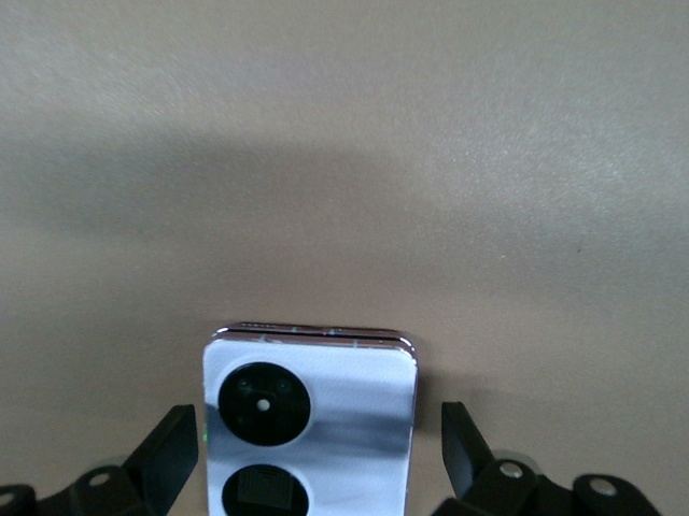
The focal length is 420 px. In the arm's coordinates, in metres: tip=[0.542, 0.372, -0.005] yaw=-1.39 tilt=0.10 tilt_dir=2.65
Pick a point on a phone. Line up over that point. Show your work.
Phone: pixel (309, 403)
Spot straight below the gripper: (319, 411)
Error right in the image ≈ -0.001 m
Error up in the image ≈ 0.013 m
Image right, in the arm's axes = (cos(yaw), sin(yaw)) = (cos(-1.39), sin(-1.39)) = (0.180, -0.984)
Image up, in the arm's axes = (-sin(yaw), cos(yaw)) = (0.984, 0.180)
Move = error right × image right + error up × image up = -0.001 × (0.180, -0.984) + 0.013 × (0.984, 0.180) = (0.013, 0.003) m
Goal = tip + move = (0.542, 0.372) + (0.013, 0.003) = (0.555, 0.375) m
Length of the move = √(0.013² + 0.003²) = 0.013 m
Already lined up (within 0.02 m)? 0.013 < 0.02, so yes
